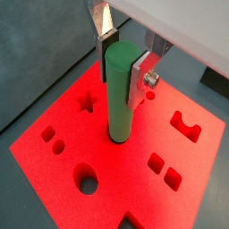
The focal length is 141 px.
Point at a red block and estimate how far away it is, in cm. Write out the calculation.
Location: (201, 165)
Edge pixels: (29, 128), (204, 184)
Apparent size = sqrt((204 - 29)**2 + (184 - 128)**2) = 184 px
Physical size ~ 25.0 cm
Depth = focal length * physical size / apparent size = 141 * 25.0 / 184 = 19.2 cm
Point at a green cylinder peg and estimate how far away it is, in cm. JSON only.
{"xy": [121, 98], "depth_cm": 13.9}
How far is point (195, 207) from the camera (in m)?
0.162
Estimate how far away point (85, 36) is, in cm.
35.3
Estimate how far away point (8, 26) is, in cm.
26.5
